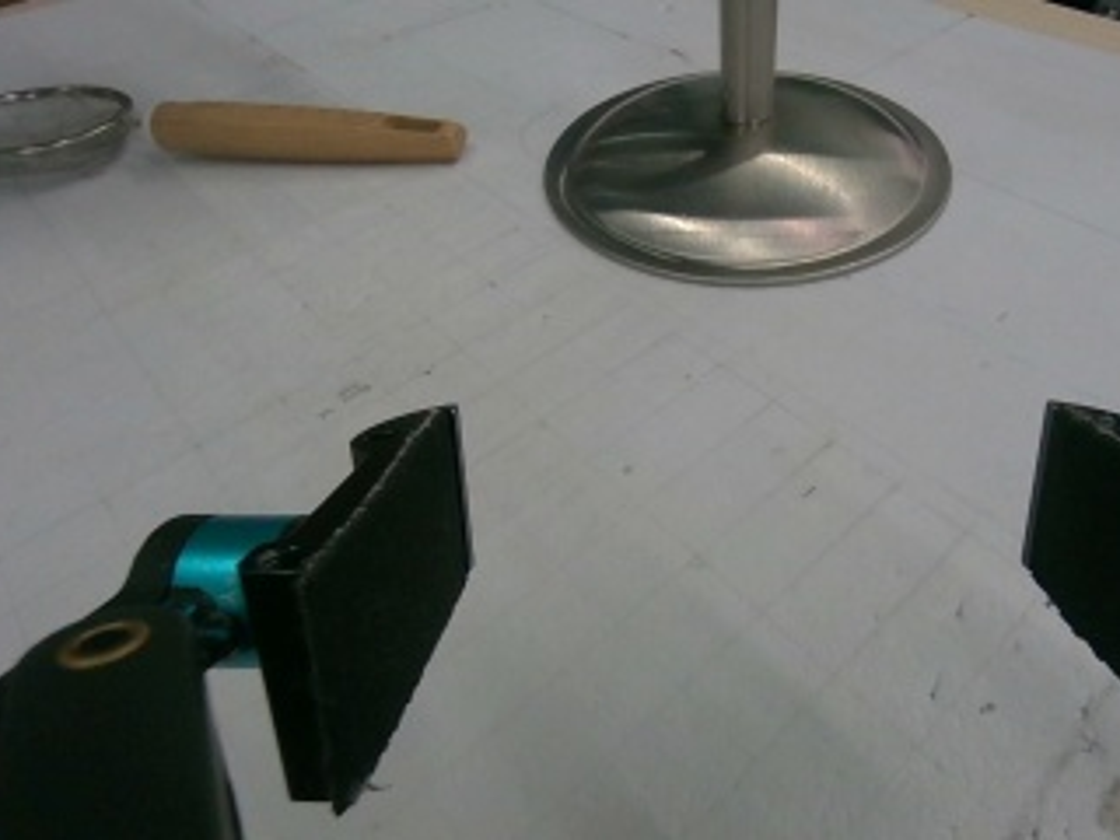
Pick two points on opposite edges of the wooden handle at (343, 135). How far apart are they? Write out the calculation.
Actual span ≈ 11.9 cm
Edges: (151, 127), (462, 140)
Span in the image = √((462 − 151)² + (140 − 127)²) = 311 px
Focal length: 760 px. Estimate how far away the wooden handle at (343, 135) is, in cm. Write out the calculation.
Distance from the camera = focal length × actual span / span in the image = 760 × 11.9 / 311 = 29.1 cm
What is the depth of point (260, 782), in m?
0.133
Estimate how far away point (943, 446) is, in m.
0.185
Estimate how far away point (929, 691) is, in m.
0.144
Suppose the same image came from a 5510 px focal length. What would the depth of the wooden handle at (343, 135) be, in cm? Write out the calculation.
Distance from the camera = focal length × actual span / span in the image = 5510 × 11.9 / 311 = 210.8 cm
